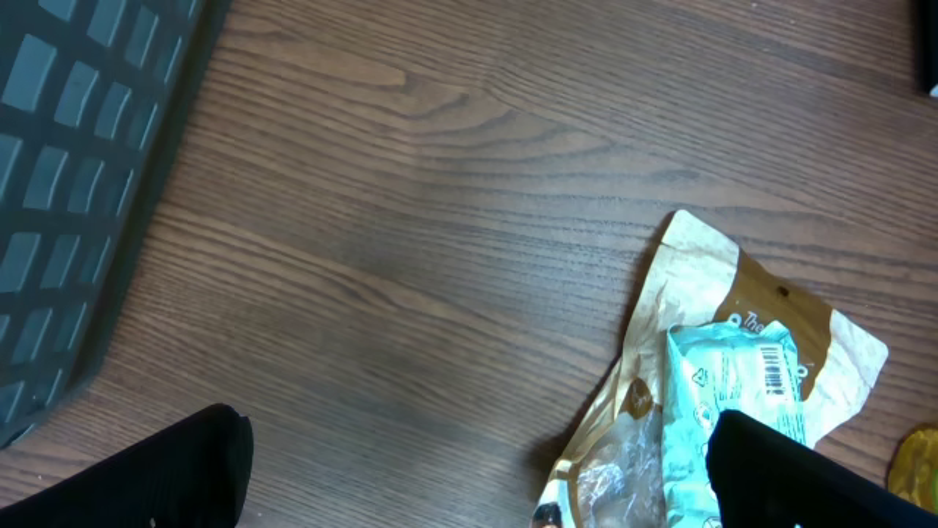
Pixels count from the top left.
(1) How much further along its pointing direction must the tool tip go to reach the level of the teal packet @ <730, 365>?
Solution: around 12.1 cm
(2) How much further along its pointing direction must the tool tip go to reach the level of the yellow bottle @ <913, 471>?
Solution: around 12.5 cm
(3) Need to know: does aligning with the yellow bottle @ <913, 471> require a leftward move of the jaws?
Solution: no
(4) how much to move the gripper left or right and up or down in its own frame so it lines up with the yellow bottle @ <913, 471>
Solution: 26.0 cm right, then 15.7 cm down
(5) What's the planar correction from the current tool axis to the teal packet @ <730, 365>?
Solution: 13.1 cm right, then 7.7 cm down
